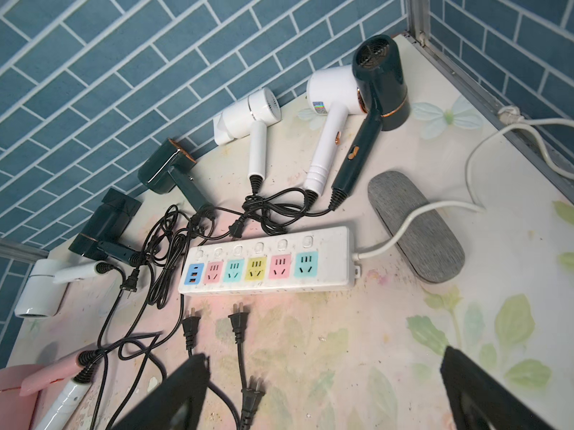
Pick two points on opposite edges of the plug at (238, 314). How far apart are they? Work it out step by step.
Actual size: about 4.6 cm
Endpoints: (235, 303), (244, 333)
Size in pixels = sqrt((244 - 235)^2 + (333 - 303)^2) = 31 px
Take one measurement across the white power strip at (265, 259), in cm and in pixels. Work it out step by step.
Actual size: about 8.1 cm
Endpoints: (263, 237), (270, 292)
Size in pixels = sqrt((270 - 263)^2 + (292 - 237)^2) = 55 px
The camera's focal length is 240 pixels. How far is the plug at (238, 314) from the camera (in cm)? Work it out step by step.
Distance = focal length * actual size / size in pixels = 240 * 4.6 / 31 = 35.6 cm
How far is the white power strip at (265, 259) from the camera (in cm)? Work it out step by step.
Distance = focal length * actual size / size in pixels = 240 * 8.1 / 55 = 35.3 cm
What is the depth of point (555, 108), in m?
0.310
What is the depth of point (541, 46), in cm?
29.9
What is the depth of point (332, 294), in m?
0.332
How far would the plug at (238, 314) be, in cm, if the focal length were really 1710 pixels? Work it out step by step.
Distance = focal length * actual size / size in pixels = 1710 * 4.6 / 31 = 253.7 cm
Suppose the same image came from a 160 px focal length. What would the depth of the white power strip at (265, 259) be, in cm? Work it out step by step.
Distance = focal length * actual size / size in pixels = 160 * 8.1 / 55 = 23.6 cm
